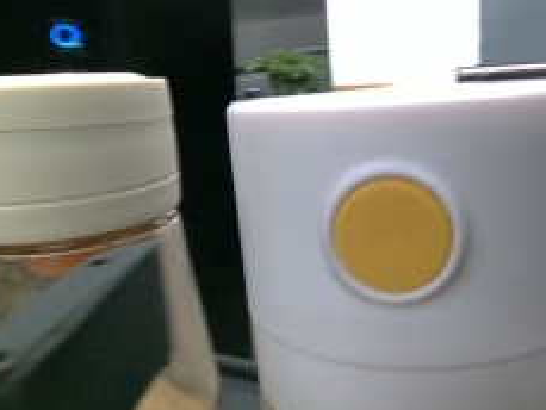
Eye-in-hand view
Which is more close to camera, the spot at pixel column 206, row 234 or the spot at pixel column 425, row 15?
the spot at pixel column 206, row 234
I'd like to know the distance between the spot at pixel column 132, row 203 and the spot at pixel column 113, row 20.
4.8 ft
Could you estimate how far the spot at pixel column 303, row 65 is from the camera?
14.4 ft
